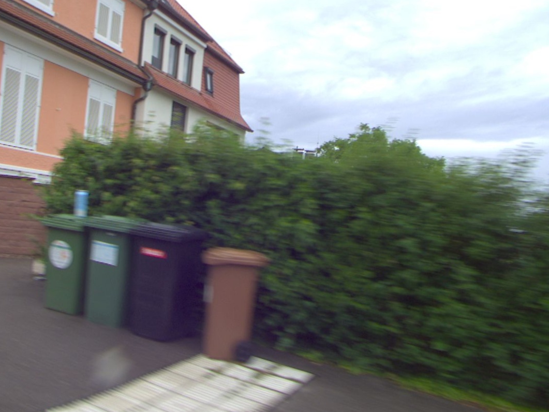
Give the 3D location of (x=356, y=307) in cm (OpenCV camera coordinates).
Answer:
(74, 89, 480)

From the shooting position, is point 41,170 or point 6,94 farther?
point 41,170

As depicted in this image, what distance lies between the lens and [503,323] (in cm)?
470

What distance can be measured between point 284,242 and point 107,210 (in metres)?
2.14

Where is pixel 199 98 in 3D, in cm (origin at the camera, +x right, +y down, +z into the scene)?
(-332, -458, 2227)

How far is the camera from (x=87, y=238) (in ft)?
16.7

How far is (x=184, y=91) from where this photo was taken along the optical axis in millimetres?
20818

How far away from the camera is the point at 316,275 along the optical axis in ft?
16.3

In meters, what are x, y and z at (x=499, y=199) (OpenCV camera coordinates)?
(2.03, -0.06, 4.96)

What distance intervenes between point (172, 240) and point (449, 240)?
2.64 m

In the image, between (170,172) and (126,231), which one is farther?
(170,172)

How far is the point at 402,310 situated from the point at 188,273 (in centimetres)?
197

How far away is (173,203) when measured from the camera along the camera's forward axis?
549 cm

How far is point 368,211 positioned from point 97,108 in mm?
14233

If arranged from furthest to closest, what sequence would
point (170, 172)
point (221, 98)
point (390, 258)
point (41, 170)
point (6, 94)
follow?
point (221, 98), point (41, 170), point (6, 94), point (170, 172), point (390, 258)

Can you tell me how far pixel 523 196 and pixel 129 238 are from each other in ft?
11.7

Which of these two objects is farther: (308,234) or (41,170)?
(41,170)

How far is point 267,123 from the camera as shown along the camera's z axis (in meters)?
5.25

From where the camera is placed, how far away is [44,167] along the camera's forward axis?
1462 centimetres

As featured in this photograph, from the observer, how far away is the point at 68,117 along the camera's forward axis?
50.8 feet

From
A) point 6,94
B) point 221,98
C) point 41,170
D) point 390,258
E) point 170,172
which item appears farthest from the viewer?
point 221,98

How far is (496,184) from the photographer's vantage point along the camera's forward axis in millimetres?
4779

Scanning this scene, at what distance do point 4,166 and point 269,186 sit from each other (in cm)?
1095
